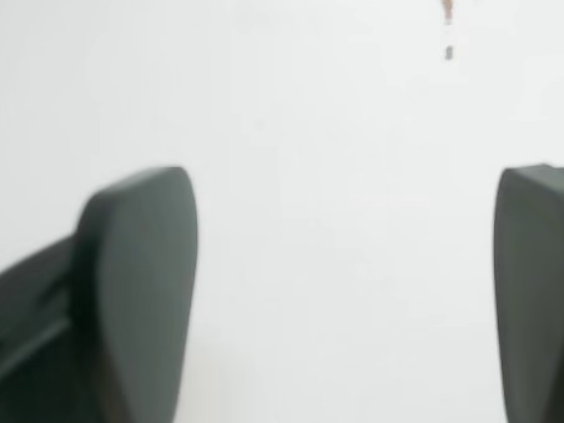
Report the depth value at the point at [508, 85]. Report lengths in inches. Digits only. 7.9
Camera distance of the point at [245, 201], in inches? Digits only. 8.0
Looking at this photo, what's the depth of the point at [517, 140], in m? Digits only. 0.193
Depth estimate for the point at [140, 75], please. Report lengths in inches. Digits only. 9.0
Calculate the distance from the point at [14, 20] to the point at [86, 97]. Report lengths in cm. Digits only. 4.3
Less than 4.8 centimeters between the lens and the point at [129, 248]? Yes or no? no
